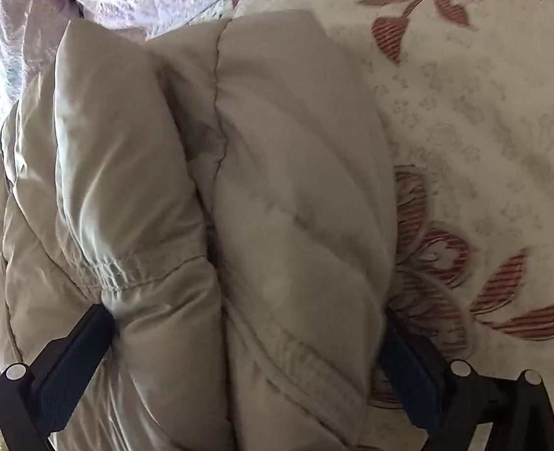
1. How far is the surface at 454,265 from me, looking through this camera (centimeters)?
About 9.8 cm.
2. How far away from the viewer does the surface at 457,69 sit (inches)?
About 4.1 in.
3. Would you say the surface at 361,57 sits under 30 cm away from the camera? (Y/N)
Y.
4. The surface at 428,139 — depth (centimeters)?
About 11.0 cm.
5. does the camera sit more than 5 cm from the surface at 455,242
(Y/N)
Y.
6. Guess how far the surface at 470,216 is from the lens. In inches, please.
About 3.8 in.
